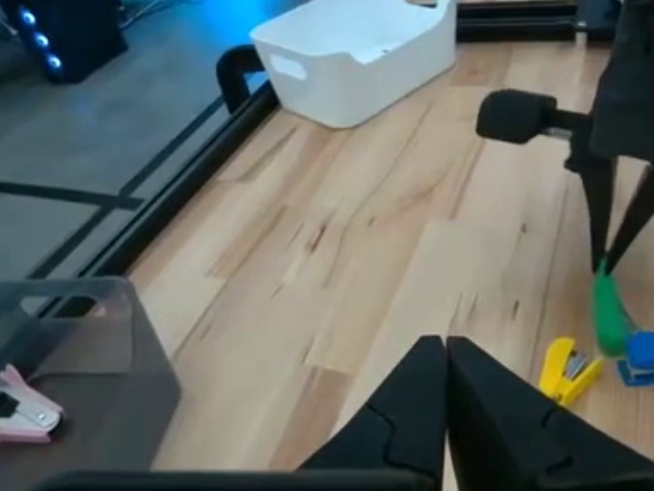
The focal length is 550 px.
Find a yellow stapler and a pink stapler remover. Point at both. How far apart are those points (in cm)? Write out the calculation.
Yellow stapler: pixel (571, 369), depth ≈ 30.0 cm
Pink stapler remover: pixel (11, 416), depth ≈ 32.5 cm
Gap across the image ≈ 32.6 cm
Depth gap = 32.5 − 30.0 = 2.5 cm
Distance = √(gap across the image² + depth gap²) = √(32.6² + 2.5²) = 32.7 cm
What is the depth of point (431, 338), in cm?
10.5
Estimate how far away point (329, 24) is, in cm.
61.8
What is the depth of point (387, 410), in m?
0.073
